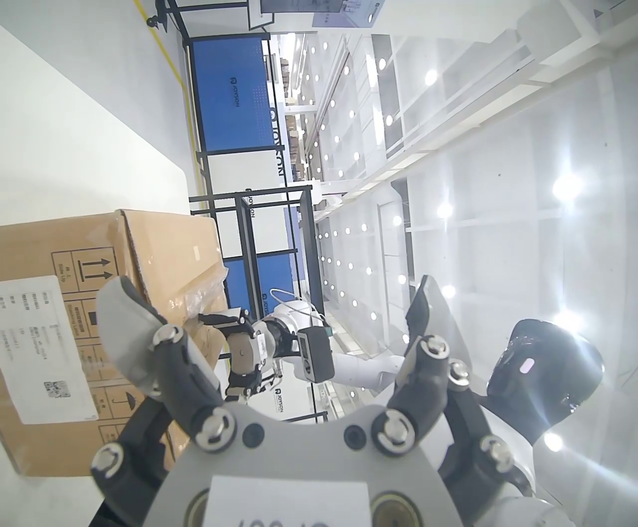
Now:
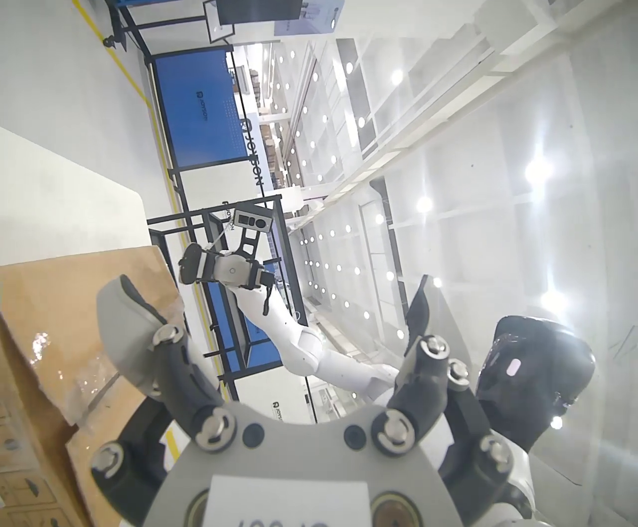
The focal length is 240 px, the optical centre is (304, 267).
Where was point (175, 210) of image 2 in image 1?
[200, 192]
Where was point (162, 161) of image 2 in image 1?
[192, 144]
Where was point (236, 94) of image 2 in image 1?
[269, 82]
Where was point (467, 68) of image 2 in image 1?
[504, 75]
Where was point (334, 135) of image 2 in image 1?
[360, 132]
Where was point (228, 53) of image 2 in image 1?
[264, 41]
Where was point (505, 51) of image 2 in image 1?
[545, 61]
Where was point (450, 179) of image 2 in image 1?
[474, 186]
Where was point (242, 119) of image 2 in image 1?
[272, 107]
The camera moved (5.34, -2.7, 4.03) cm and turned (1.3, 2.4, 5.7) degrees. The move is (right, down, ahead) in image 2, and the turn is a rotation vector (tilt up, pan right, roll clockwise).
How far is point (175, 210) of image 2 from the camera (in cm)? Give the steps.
Same point in image 1: (200, 192)
Lens distortion: small
Without the rotation = (200, 192) rotated by (-1.3, -2.4, -5.7) degrees = (182, 208)
Parallax in x = 182 - 175 = 7 px, too small to triangulate
Estimated depth ≈ 286.2 cm
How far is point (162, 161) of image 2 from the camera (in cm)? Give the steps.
Same point in image 1: (192, 144)
Lens distortion: small
Without the rotation = (192, 144) rotated by (-1.3, -2.4, -5.7) degrees = (169, 161)
Parallax in x = 169 - 162 = 7 px, too small to triangulate
Estimated depth ≈ 275.0 cm
